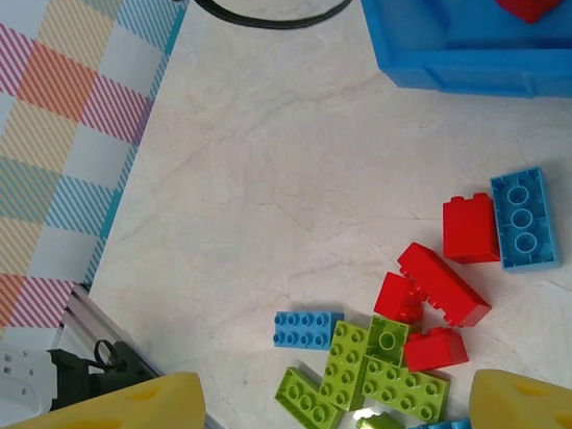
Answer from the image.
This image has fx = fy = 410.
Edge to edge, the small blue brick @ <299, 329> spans 1.2 in.
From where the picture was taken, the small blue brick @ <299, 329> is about 14.0 in away.
